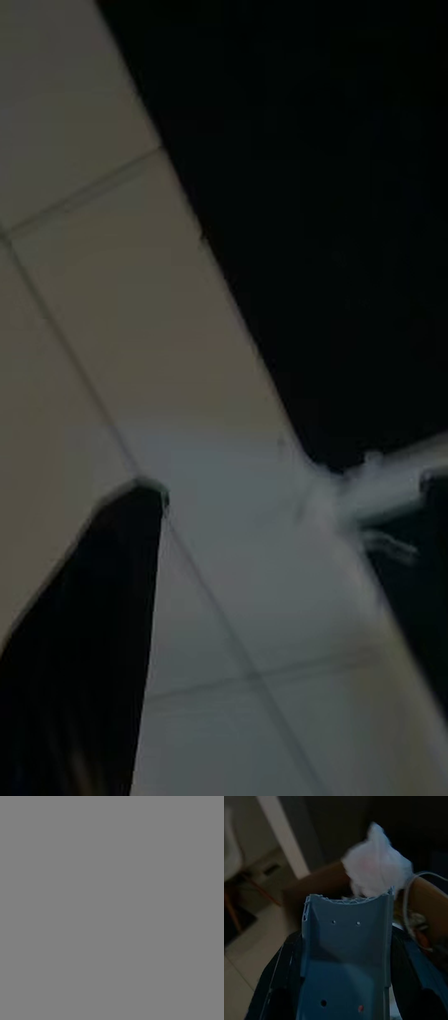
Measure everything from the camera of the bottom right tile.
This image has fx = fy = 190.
The distance from the camera to the spot at (297, 995) is 8.8cm.
Relative to the camera, the spot at (346, 902) sits at a depth of 9.7cm.
Given the spot at (373, 964) and the spot at (298, 881), the farther one from the lens is the spot at (298, 881).
Of the spot at (328, 994) and the spot at (441, 952), the one in front from the camera's view is the spot at (328, 994).
The depth of the spot at (331, 995) is 9.6cm.
